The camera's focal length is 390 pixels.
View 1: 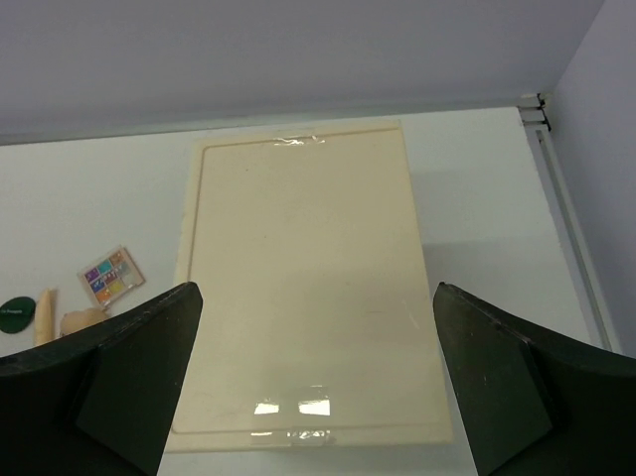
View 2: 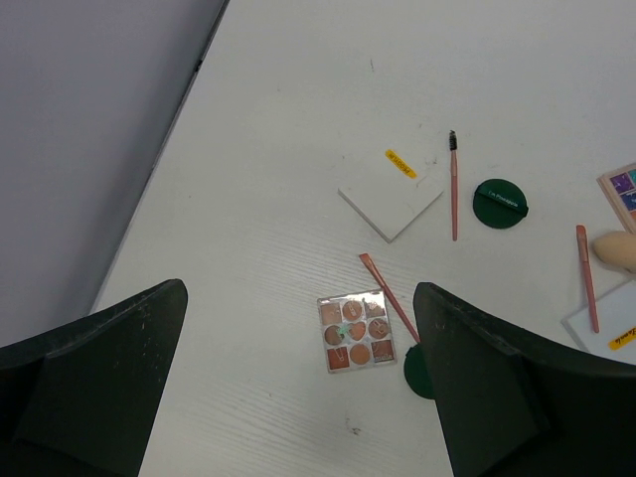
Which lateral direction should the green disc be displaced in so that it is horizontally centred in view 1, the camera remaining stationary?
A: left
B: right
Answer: B
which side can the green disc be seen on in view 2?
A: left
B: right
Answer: B
